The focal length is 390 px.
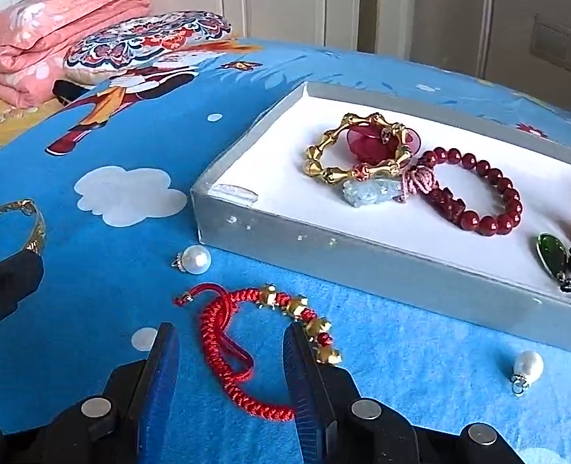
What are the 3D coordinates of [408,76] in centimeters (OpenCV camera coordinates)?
(15.1, -18.3, 42.3)

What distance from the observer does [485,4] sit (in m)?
0.567

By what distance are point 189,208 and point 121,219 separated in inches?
1.62

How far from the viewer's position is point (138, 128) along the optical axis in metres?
0.308

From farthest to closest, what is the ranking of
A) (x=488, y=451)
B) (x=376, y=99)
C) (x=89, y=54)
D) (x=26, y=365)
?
(x=89, y=54) > (x=376, y=99) > (x=26, y=365) > (x=488, y=451)

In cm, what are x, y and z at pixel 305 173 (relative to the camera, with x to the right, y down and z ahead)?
(1.3, -3.7, 24.4)

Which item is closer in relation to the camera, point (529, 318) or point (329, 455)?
point (329, 455)

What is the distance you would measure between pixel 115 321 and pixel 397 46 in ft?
2.616

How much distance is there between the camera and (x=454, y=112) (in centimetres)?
26.8

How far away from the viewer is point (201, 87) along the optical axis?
372mm

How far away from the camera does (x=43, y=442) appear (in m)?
0.057

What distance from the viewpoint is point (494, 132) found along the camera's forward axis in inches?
10.34

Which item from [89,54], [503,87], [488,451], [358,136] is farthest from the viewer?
[89,54]

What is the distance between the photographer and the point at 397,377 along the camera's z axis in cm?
14.3

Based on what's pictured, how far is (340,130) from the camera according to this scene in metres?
0.262

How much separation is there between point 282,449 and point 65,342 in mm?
104

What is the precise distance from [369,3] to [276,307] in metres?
0.813

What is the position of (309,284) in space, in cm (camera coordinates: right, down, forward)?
(1.1, 2.4, 17.9)

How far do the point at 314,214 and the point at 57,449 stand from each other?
0.585 ft

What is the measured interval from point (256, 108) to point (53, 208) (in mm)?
192

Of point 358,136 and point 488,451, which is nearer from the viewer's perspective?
point 488,451

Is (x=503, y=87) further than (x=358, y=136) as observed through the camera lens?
Yes

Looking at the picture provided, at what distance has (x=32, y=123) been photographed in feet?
2.498
